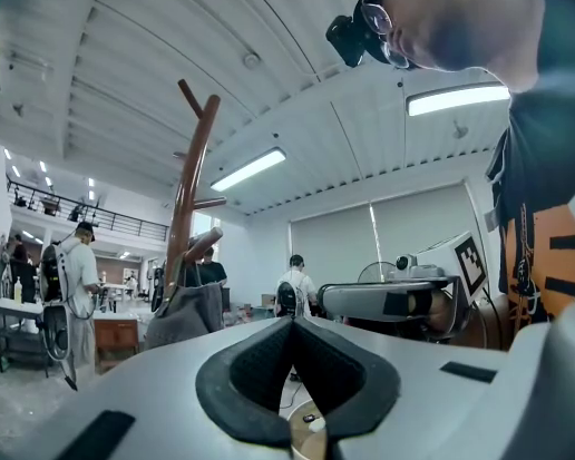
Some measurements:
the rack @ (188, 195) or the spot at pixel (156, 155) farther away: The spot at pixel (156, 155)
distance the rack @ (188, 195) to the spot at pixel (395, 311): 1.1 feet
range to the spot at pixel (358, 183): 9.8 feet
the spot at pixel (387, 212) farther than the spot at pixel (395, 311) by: 8.8 feet
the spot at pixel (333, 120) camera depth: 5.6 feet
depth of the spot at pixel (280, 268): 12.0 feet
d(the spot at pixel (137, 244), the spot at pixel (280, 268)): 15.5 feet
